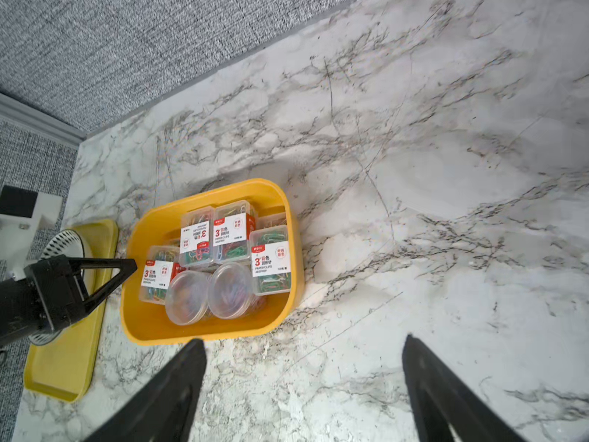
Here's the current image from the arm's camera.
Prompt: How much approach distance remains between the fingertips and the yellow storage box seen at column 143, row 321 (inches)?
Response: approximately 6.4in

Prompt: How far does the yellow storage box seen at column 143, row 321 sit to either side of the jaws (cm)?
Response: left: 20.9cm

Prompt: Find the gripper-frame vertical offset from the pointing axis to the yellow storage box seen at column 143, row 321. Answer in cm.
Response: down: 16.9cm

